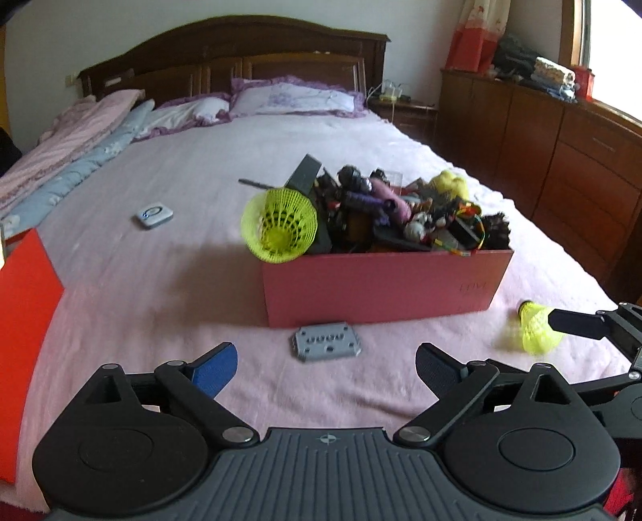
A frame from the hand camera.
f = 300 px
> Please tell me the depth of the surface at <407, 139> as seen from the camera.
Depth: 1046 millimetres.
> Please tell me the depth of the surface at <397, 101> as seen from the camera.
Depth: 1590 millimetres.
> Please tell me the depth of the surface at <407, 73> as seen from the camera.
Depth: 1699 millimetres.
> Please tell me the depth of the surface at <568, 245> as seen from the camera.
Depth: 1039 millimetres.
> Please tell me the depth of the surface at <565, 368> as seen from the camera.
Depth: 267 millimetres.
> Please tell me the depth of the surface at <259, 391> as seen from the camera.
Depth: 255 millimetres.
